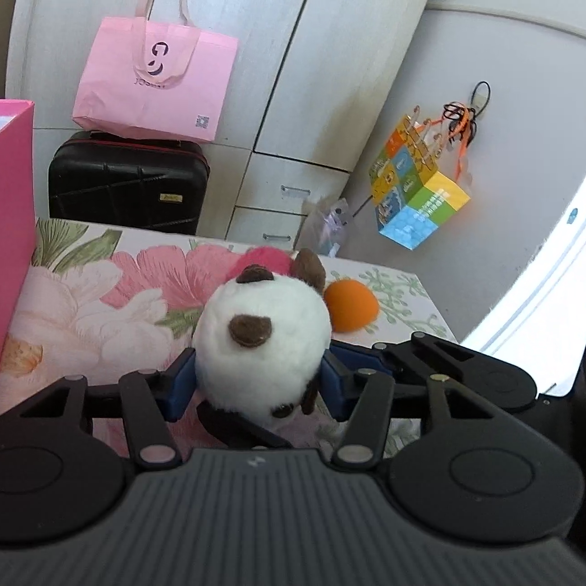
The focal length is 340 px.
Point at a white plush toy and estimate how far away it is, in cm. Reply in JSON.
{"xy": [263, 347], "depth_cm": 12.8}
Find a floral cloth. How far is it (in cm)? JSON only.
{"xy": [92, 306], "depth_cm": 19.7}
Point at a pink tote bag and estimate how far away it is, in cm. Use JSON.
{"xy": [155, 85], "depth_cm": 59.3}
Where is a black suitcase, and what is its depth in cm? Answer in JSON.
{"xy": [128, 185], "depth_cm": 63.4}
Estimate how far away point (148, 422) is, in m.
0.07
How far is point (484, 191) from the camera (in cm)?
55.0
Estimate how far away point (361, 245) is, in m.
0.96
